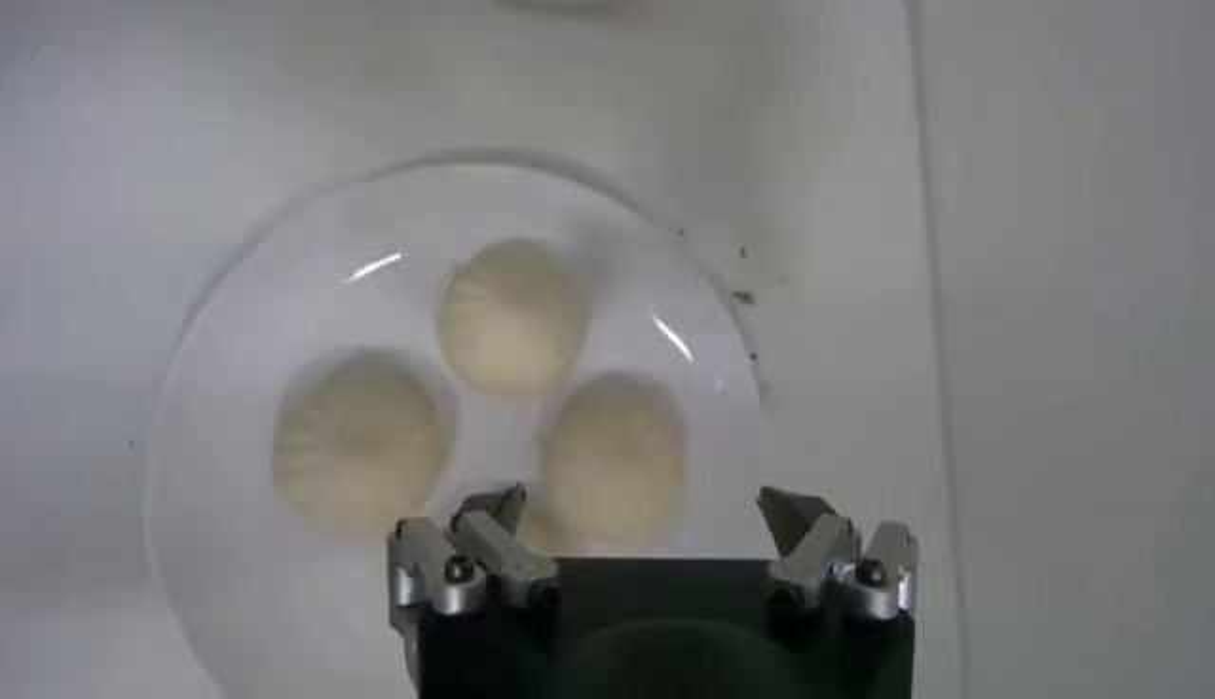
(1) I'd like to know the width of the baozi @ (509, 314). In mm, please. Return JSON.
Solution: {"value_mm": 80}
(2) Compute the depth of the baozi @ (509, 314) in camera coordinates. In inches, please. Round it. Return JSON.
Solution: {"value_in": 13}
